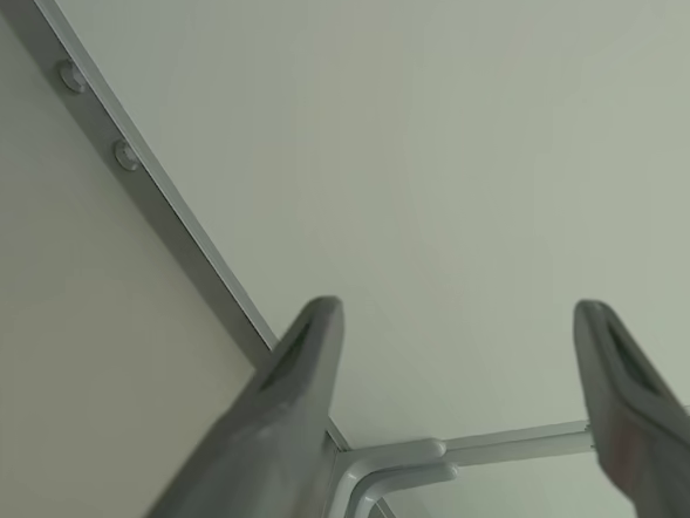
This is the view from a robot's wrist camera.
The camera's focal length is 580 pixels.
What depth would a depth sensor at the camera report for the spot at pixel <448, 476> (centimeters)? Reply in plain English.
It's about 93.9 centimeters away.
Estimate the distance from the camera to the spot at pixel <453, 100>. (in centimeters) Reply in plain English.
I'd estimate 57.7 centimeters.
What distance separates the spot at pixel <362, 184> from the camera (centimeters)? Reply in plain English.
Its depth is about 65.6 centimeters.
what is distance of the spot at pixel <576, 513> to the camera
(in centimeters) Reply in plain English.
It's roughly 95.8 centimeters from the lens.
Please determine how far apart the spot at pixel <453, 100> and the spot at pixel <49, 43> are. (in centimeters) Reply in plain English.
I'd say 46.5 centimeters.
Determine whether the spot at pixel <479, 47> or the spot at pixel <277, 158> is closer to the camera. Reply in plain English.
The spot at pixel <479, 47> is closest.
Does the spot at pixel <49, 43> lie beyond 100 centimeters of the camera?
No
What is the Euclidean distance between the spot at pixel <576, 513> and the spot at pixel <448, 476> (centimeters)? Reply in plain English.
Roughly 26.1 centimeters.
